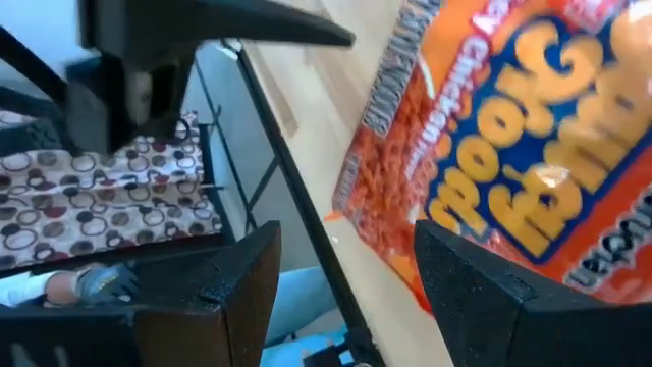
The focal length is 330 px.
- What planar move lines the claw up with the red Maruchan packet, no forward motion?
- right: 4.4 centimeters, up: 2.9 centimeters
